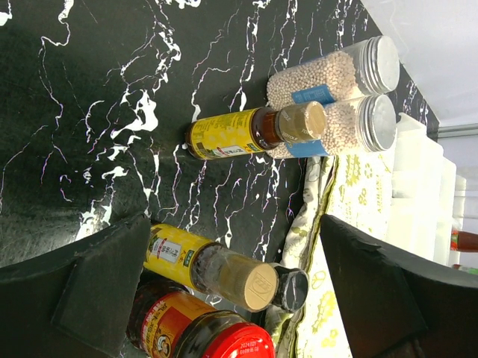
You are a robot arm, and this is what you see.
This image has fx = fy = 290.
- the crowded white-lidded jar at pixel (364,68) distance from the red-capped jar at pixel (172,324) (centimeters): 29
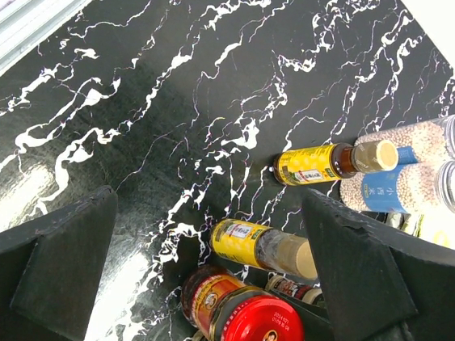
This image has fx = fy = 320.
- the red-capped jar at pixel (234,313) distance from the small bottle at pixel (321,164) (centimeters): 17
